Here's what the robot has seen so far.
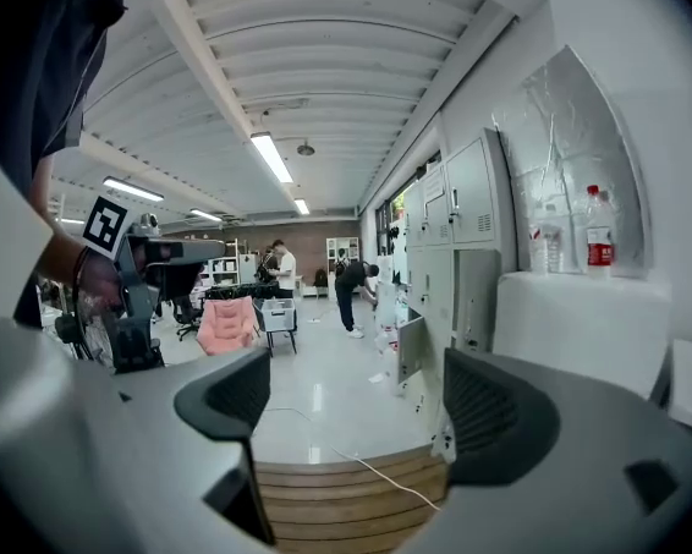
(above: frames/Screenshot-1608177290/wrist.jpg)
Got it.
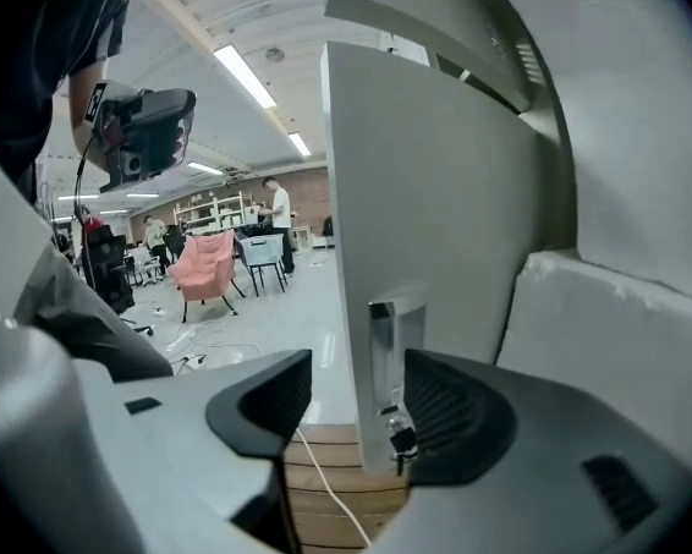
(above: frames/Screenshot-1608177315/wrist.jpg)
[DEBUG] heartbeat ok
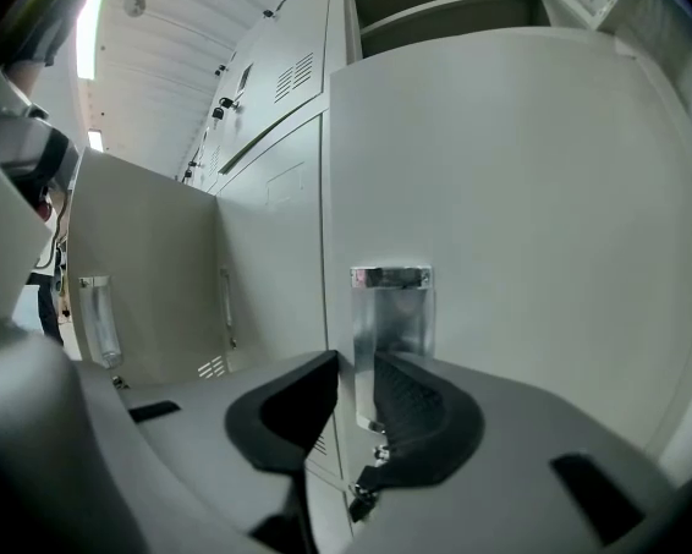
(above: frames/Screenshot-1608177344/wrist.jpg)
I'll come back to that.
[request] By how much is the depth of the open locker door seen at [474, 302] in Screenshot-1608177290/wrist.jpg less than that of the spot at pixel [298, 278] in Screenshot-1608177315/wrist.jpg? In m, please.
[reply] 2.27
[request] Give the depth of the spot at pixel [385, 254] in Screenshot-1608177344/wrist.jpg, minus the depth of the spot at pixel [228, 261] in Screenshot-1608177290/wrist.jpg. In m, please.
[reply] -4.74
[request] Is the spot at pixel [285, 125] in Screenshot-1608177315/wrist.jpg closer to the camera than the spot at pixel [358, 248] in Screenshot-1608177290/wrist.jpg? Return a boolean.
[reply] true
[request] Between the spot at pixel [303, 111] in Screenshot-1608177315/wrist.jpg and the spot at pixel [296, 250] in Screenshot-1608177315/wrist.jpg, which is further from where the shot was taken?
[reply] spot at pixel [296, 250] in Screenshot-1608177315/wrist.jpg
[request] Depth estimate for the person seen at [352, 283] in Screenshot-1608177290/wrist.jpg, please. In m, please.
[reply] 2.87
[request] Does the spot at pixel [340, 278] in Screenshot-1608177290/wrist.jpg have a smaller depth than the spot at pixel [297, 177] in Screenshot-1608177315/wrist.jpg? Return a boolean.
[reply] true
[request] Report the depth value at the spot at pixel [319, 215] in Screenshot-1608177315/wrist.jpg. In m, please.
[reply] 4.72
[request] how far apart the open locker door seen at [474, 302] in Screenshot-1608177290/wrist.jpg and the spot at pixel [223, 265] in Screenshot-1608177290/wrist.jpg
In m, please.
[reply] 5.89
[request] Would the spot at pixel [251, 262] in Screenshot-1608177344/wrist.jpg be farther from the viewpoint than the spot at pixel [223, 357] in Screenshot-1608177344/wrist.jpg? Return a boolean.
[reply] false
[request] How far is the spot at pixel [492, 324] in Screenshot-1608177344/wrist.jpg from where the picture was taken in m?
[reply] 0.08
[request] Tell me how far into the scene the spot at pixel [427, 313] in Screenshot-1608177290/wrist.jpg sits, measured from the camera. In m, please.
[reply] 1.12
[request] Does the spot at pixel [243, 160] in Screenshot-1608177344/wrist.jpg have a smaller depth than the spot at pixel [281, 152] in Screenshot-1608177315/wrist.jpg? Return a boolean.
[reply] true
